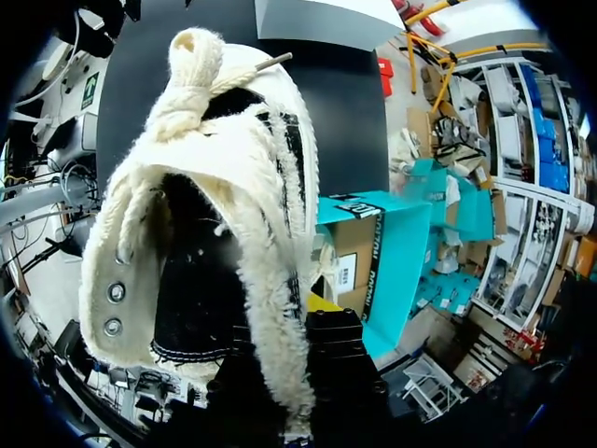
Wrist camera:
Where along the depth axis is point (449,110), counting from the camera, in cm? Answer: 128.7 cm
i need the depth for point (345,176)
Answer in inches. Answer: 16.2 in
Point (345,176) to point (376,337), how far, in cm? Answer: 44.2 cm
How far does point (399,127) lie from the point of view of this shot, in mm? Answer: 1270 mm
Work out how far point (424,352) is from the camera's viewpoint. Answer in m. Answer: 2.208 m
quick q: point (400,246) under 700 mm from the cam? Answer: yes
